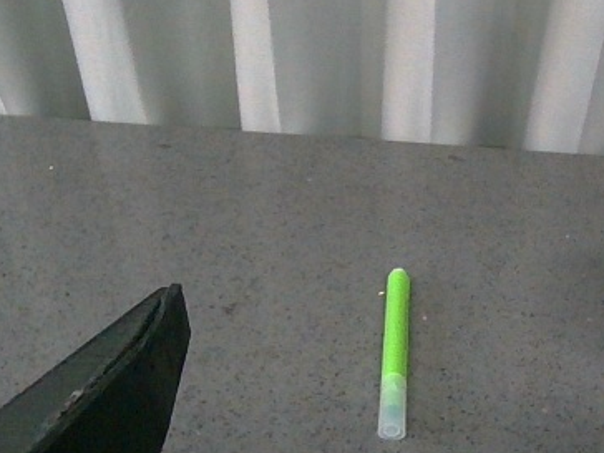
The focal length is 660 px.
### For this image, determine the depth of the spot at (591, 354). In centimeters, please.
42.4 cm.

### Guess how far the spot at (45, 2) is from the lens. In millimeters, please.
679 mm.

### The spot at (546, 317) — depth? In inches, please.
17.8 in.

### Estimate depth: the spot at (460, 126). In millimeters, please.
654 mm.

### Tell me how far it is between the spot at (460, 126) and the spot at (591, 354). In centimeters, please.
29.7 cm.

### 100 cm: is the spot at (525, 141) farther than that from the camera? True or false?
False.

